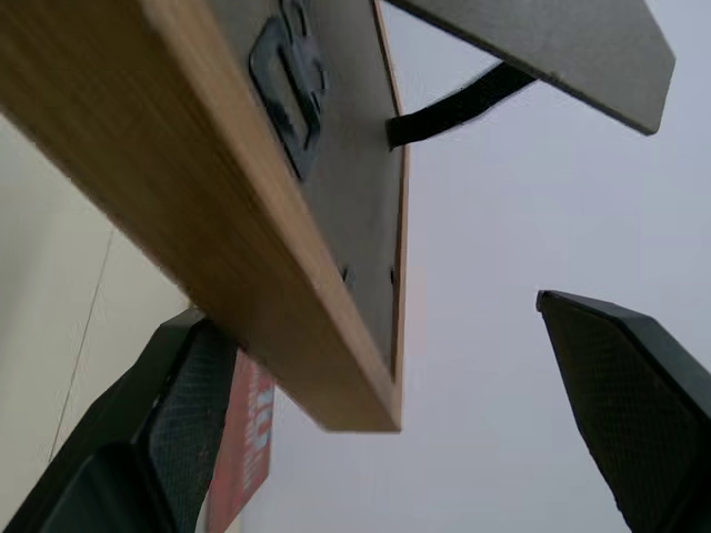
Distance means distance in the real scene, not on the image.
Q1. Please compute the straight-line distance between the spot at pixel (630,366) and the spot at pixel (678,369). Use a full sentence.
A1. The vector from the spot at pixel (630,366) to the spot at pixel (678,369) has a length of 0.7cm.

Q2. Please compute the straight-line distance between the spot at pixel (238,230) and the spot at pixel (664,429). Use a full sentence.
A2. The vector from the spot at pixel (238,230) to the spot at pixel (664,429) has a length of 6.8cm.

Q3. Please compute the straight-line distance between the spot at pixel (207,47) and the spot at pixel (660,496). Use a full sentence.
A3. The vector from the spot at pixel (207,47) to the spot at pixel (660,496) has a length of 8.8cm.

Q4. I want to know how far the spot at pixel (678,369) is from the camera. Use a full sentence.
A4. The range from the camera to the spot at pixel (678,369) is 6.5cm.

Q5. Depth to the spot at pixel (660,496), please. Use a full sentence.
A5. The photo places the spot at pixel (660,496) at a depth of 6.4cm.

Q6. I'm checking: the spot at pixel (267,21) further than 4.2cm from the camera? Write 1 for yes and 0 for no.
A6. 1

